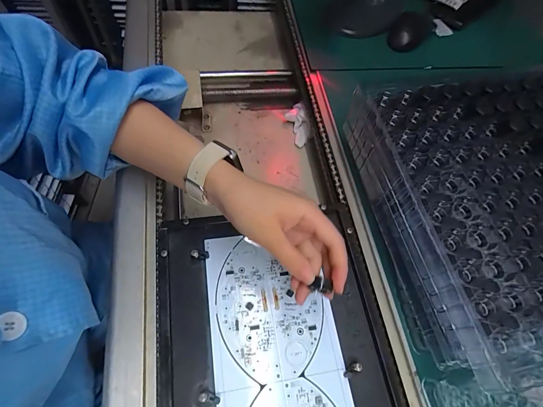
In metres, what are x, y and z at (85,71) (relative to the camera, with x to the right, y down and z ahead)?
(-0.189, -0.135, 0.317)

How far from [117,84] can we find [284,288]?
27.0 centimetres

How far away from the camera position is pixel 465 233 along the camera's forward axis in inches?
10.67

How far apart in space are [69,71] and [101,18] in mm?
1140

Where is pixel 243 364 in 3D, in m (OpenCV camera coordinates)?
(-0.029, 0.164, 0.316)

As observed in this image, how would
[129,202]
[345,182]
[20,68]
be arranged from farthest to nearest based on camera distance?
[345,182]
[129,202]
[20,68]

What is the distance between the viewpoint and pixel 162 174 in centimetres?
32.2

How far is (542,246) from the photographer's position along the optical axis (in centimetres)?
27.1

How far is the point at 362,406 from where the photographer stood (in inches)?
12.11

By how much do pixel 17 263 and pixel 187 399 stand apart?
191mm

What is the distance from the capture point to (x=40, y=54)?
0.967 feet

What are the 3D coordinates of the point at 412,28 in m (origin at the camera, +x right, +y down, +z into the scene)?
(0.271, -0.335, 0.597)

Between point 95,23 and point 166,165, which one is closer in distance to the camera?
point 166,165

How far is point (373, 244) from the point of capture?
381 mm

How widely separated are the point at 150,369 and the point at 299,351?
149 millimetres

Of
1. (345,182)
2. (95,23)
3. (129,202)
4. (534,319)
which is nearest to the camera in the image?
(534,319)

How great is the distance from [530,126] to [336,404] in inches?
13.83

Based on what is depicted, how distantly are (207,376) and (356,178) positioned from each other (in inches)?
11.30

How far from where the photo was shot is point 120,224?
1.198ft

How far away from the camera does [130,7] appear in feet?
1.768

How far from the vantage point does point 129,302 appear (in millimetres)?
330

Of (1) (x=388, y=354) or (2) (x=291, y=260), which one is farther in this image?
(1) (x=388, y=354)

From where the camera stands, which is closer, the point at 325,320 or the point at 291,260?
the point at 291,260
